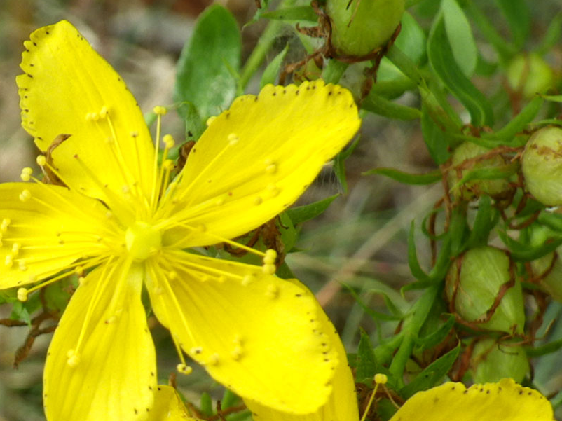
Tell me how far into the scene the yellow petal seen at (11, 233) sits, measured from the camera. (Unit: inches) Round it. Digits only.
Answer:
3
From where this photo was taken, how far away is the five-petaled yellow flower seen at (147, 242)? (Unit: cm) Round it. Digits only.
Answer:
9
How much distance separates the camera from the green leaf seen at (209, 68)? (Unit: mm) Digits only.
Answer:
94
